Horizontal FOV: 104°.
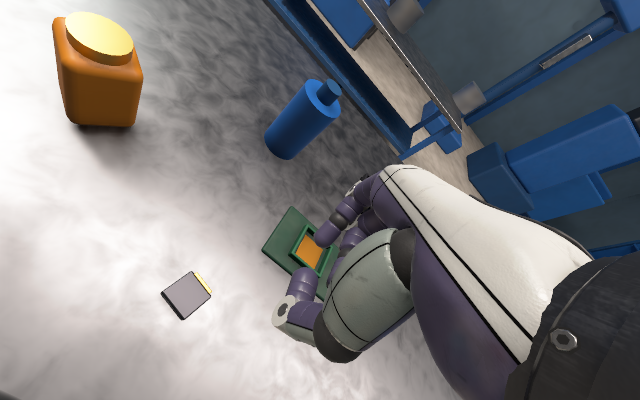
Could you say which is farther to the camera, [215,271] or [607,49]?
[607,49]

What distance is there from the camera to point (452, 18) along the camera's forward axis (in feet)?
18.564

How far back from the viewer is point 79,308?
1.033 feet

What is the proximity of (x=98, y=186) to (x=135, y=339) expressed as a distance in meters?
0.229

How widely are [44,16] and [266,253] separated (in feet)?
1.832

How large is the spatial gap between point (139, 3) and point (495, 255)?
80.8cm

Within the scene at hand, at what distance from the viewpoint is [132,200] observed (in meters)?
0.398

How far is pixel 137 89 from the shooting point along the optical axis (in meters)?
0.368

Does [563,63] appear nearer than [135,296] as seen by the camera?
No

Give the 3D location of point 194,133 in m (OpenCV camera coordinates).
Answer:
(-0.259, -0.137, 0.515)

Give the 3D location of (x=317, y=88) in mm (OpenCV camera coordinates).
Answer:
(-5, -243, 544)

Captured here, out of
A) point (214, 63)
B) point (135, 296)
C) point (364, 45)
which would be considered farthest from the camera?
point (364, 45)

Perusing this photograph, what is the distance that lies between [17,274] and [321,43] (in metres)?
2.700

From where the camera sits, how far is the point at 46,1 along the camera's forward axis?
0.436 metres

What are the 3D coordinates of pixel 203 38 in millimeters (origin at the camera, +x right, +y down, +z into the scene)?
(-299, -414, 639)

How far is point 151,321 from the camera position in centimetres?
35.4

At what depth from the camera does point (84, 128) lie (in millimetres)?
396

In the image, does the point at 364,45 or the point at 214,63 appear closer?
the point at 214,63

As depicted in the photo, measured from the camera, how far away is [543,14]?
16.815 feet

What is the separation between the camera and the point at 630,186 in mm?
6494

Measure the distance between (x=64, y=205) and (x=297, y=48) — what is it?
854 millimetres

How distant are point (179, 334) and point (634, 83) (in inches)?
348.96

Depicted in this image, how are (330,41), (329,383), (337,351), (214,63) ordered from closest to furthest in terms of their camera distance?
(337,351) → (329,383) → (214,63) → (330,41)
